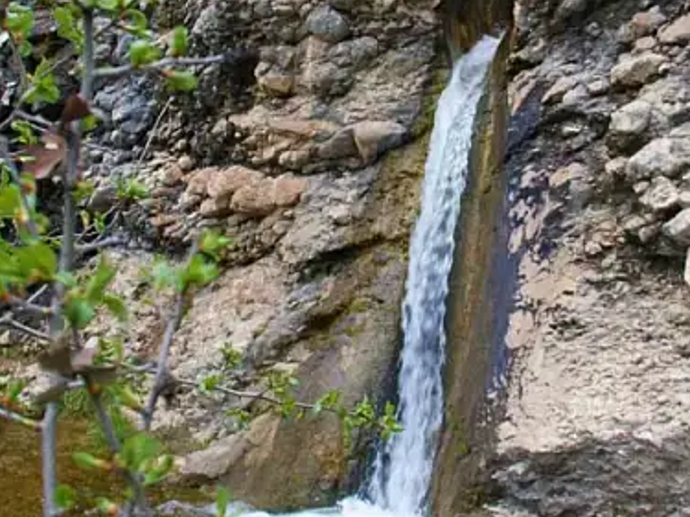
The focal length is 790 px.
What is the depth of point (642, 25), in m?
4.16
